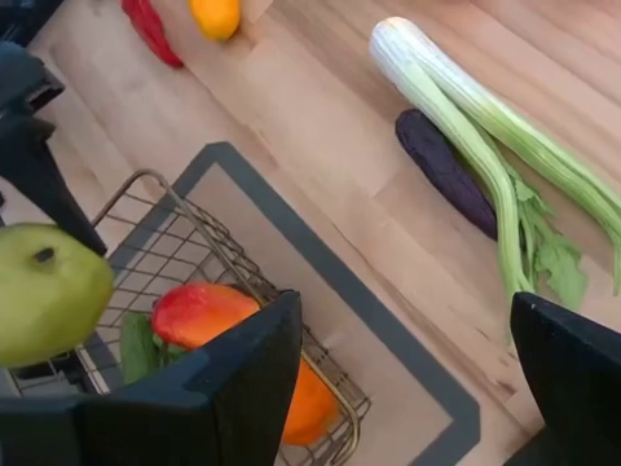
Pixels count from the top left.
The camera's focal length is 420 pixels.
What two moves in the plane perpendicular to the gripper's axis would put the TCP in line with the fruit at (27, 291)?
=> 7.2 in left / 1.7 in down
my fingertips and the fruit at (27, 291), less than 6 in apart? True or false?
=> false
